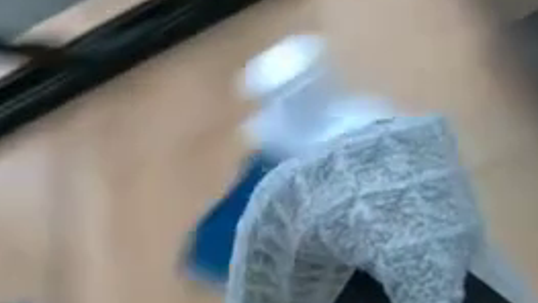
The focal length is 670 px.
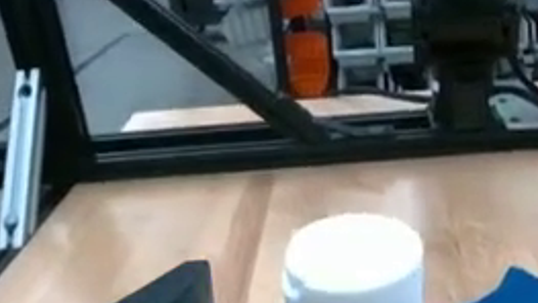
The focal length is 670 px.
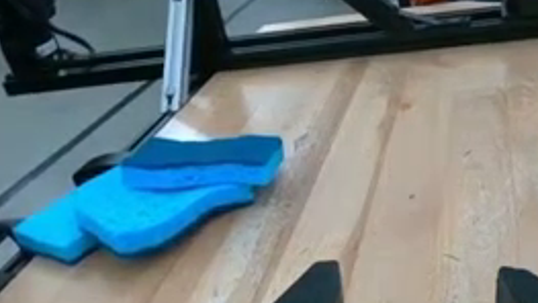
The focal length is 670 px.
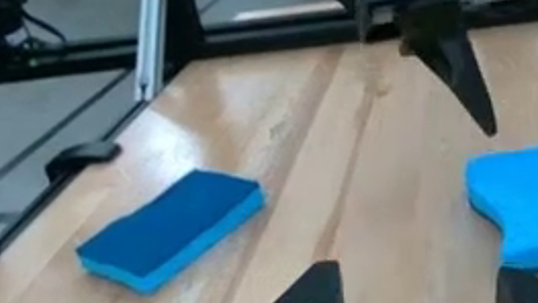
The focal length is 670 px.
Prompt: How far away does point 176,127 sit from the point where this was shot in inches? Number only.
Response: 23.9

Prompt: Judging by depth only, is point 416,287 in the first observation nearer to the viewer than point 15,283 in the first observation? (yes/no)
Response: Yes.

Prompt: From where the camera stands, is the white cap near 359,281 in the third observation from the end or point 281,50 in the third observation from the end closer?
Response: white cap near 359,281 in the third observation from the end

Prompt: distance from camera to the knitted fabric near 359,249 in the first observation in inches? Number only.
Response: 3.4

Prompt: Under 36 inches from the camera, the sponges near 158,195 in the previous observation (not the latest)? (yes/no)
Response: Yes.

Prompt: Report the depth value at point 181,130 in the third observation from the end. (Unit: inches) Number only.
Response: 26.2

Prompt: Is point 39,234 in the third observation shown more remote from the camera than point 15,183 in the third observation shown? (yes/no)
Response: No.

